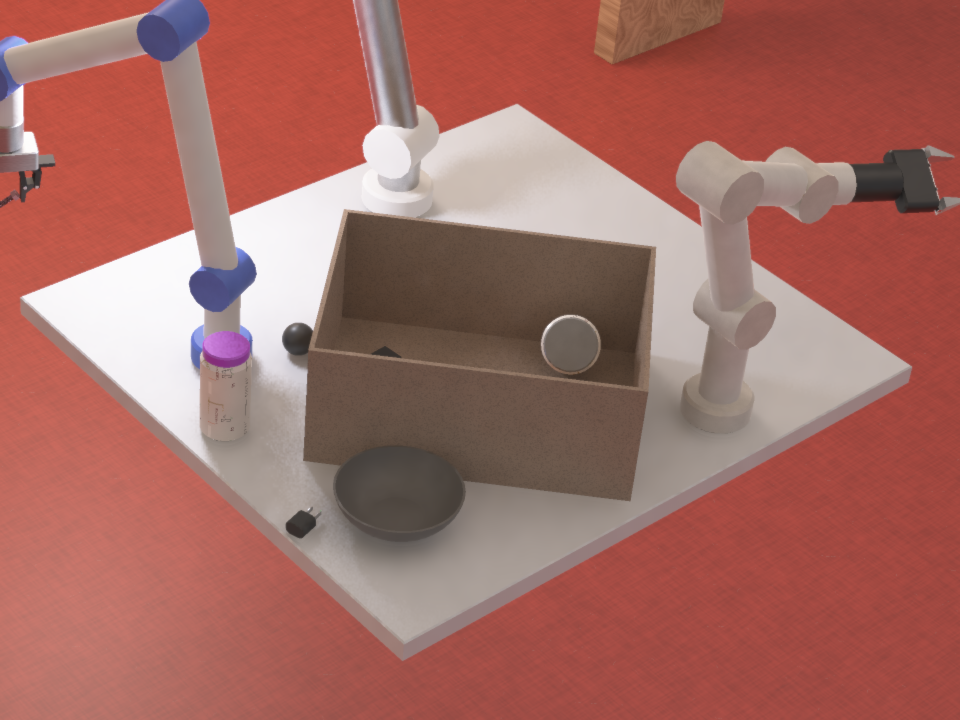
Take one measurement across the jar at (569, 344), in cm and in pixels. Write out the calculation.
True size ≈ 7.2 cm
Opposite edges: (541, 344), (600, 344)
Size in the image = 600 - 541 = 59 px
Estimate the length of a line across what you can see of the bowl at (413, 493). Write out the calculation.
True size ≈ 15.4 cm
Opposite edges: (334, 493), (465, 493)
Size in the image = 465 - 334 = 131 px
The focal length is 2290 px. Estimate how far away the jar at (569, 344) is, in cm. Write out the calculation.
Distance = focal length × true size / size in the image = 2290 × 7.2 / 59 = 279.5 cm
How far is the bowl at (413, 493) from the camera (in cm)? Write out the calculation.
Distance = focal length × true size / size in the image = 2290 × 15.4 / 131 = 269.2 cm
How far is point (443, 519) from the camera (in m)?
2.699
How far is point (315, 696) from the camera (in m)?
3.509
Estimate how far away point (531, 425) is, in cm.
271.9
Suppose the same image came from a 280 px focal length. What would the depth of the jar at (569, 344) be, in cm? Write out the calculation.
Distance = focal length × true size / size in the image = 280 × 7.2 / 59 = 34.2 cm
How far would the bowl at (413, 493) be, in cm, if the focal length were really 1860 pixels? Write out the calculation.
Distance = focal length × true size / size in the image = 1860 × 15.4 / 131 = 218.7 cm
